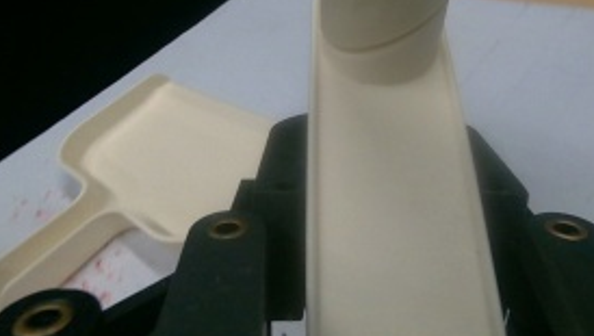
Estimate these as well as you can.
The depth at point (x=131, y=265) is 25.5 cm.
Measured from the camera, the closer of point (x=29, y=196) and point (x=545, y=334) is point (x=545, y=334).
Subtracting the depth of point (x=517, y=96) from that of point (x=20, y=157) gives 11.3 cm.
The camera's distance to point (x=399, y=122) comes out to 8.8 cm.
The distance from the camera to point (x=269, y=55) is 36.4 cm.
